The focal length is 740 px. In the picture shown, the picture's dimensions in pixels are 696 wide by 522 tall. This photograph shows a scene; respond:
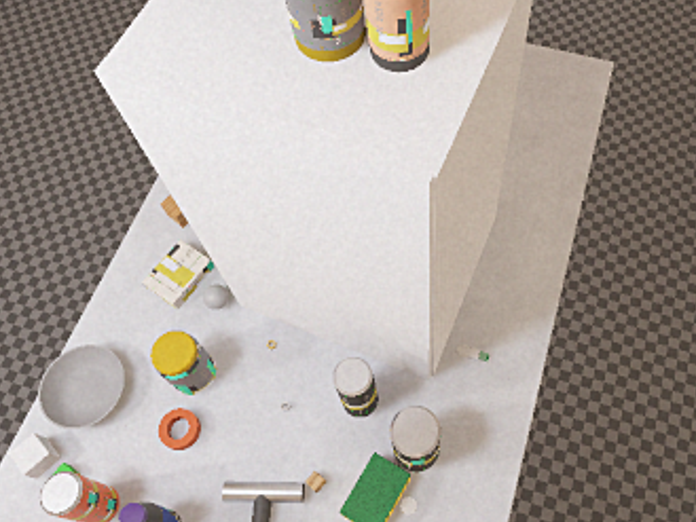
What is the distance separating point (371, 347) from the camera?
108.5 cm

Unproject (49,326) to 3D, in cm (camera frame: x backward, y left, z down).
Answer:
(-225.8, 87.0, 18.7)

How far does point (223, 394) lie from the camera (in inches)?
44.70

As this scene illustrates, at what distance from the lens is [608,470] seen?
6.319 ft

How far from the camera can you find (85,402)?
1148 mm

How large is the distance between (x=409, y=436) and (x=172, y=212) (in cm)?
54.7

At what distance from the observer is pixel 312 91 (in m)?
0.633

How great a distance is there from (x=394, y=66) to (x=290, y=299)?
0.481 m

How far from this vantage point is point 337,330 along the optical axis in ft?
3.547

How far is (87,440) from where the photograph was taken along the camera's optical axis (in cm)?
112.8

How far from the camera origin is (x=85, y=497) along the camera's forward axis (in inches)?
38.45

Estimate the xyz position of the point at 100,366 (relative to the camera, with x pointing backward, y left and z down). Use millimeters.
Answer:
(-1167, 373, 158)

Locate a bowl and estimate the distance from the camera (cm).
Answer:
(81,387), 115.8 cm
